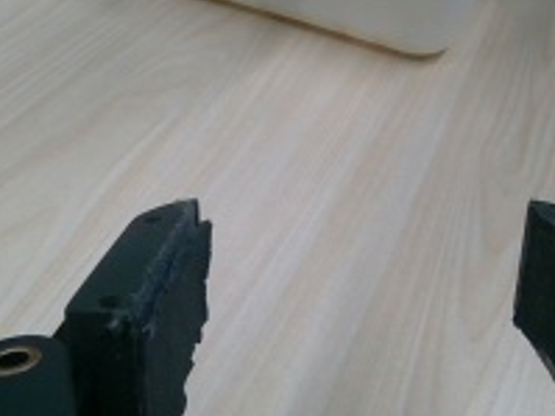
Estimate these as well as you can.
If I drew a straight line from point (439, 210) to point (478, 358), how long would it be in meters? Roughly 0.070m.
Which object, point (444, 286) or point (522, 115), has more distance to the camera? Point (522, 115).
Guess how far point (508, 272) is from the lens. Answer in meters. Roughly 0.232m.
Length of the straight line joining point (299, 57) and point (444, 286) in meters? Roughly 0.160m.
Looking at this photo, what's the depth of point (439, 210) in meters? Roughly 0.254m.
